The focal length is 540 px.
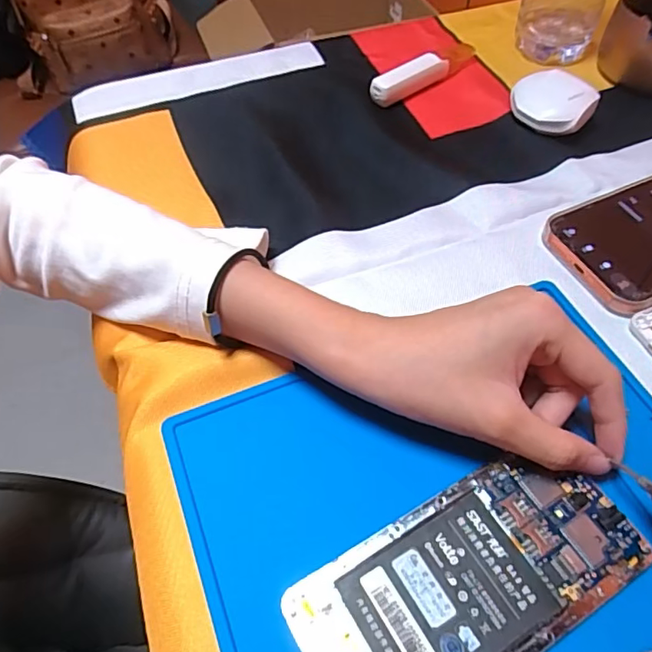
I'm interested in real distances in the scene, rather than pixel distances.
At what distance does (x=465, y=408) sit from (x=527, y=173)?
22.1 cm

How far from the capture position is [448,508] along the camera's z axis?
0.756 feet

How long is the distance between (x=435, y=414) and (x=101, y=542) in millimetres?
357

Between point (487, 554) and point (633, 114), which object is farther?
point (633, 114)

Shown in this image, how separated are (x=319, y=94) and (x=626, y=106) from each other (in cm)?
24.1

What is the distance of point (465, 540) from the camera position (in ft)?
0.73

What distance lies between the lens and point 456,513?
229 mm

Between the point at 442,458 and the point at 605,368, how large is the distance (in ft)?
0.27

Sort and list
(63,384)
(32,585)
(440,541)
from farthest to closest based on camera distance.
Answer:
(63,384), (32,585), (440,541)

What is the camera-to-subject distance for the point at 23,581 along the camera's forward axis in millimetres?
438

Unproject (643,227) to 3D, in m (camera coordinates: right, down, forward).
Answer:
(0.193, -0.059, 0.324)

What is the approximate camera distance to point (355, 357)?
23.4 centimetres

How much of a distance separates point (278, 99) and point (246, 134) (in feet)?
0.19

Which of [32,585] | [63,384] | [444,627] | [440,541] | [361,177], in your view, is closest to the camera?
[444,627]

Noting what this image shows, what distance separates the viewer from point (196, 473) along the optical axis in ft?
0.83

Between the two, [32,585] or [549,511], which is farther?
[32,585]

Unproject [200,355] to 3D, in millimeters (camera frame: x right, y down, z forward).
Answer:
(-65, 16, 286)

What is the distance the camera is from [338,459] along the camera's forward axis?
10.01 inches

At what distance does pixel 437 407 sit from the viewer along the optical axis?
0.737 ft

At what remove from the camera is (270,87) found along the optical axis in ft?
1.52

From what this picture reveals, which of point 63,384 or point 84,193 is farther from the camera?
point 63,384

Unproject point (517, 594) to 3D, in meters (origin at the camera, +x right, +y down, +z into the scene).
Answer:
(0.077, 0.108, 0.208)

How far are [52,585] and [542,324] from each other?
440 millimetres
